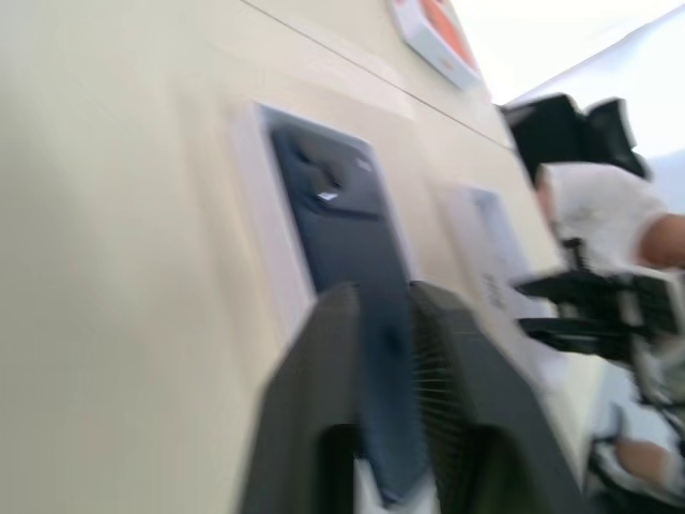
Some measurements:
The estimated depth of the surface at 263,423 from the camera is 6.3 cm.
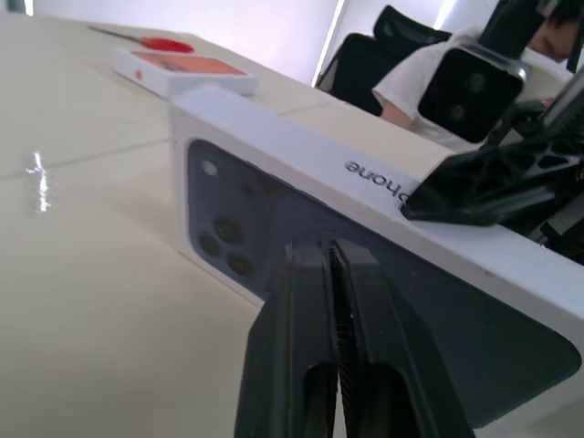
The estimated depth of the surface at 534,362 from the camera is 11.6 cm.
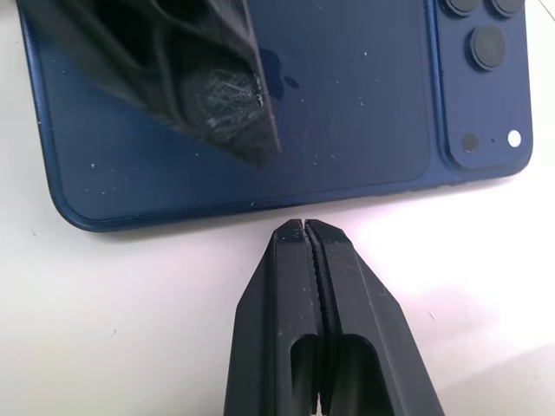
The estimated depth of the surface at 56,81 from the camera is 8.8 cm.
